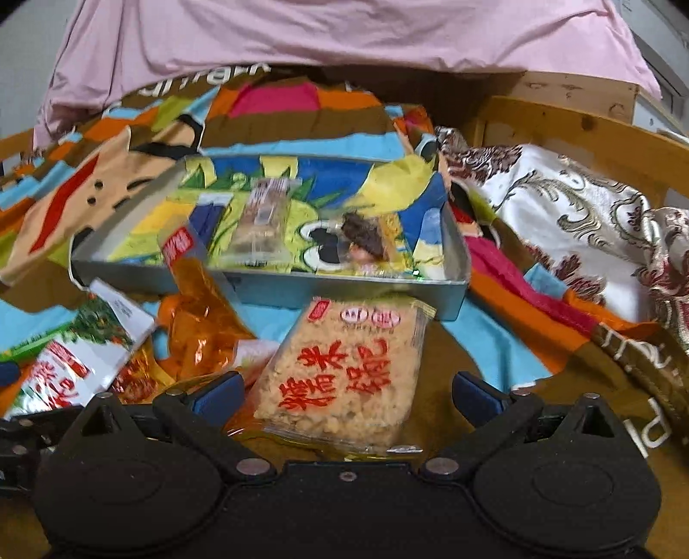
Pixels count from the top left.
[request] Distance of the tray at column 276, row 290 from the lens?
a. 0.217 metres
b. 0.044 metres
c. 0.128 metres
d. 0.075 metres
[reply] a.
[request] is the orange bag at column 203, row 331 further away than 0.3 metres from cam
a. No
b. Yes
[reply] a.
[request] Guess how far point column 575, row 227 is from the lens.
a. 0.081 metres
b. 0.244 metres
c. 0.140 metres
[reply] b.
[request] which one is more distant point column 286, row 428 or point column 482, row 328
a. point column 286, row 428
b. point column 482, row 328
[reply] b.
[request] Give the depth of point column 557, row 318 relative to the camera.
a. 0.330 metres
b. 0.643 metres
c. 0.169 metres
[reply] c.
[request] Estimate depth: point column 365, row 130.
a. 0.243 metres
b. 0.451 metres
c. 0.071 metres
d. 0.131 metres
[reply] b.
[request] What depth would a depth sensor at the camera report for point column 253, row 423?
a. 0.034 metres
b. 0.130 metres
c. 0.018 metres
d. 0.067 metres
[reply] b.
